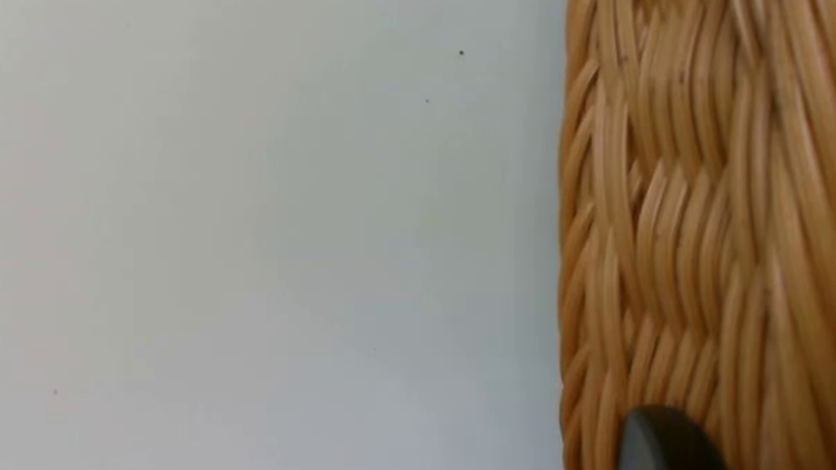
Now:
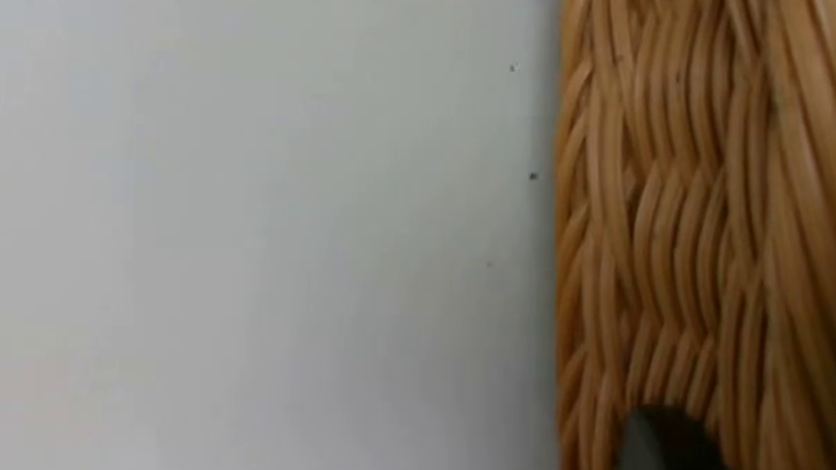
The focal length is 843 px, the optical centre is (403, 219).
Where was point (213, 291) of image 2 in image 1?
[260, 87]
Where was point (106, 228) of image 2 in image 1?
[205, 41]
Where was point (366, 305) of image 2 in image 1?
[350, 113]
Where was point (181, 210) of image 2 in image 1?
[245, 38]
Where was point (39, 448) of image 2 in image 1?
[163, 150]
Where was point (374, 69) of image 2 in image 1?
out of view
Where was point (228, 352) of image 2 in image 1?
[267, 123]
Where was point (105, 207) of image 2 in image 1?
[205, 30]
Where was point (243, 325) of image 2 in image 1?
[276, 110]
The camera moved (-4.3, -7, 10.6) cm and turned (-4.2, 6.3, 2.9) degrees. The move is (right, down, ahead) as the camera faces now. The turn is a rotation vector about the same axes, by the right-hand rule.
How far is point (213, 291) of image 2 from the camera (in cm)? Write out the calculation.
Match in image 1: (260, 87)
Lens distortion: small
With the camera's turn undone = (260, 87) rotated by (4.2, -6.3, -2.9) degrees = (151, 29)
Disparity in y = 29 - 291 = -262 px
Pixels from centre = 29 - 219 = -190 px
Depth = (focal length * move down - pixels from centre * move ahead) / disparity = (843 * (-7) - (-190) * 10.6) / (-262) = (-5901 - (-2014)) / (-262) = -3887 / (-262) = 14.8 cm
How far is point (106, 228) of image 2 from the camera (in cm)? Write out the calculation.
Match in image 1: (205, 41)
Lens distortion: small
With the camera's turn undone = (205, 41) rotated by (4.2, -6.3, -2.9) degrees = (89, -19)
Disparity in y = -19 - 228 = -247 px
Pixels from centre = -19 - 219 = -238 px
Depth = (focal length * move down - pixels from centre * move ahead) / disparity = (843 * (-7) - (-238) * 10.6) / (-247) = (-5901 - (-2522.8)) / (-247) = -3378.2 / (-247) = 13.7 cm
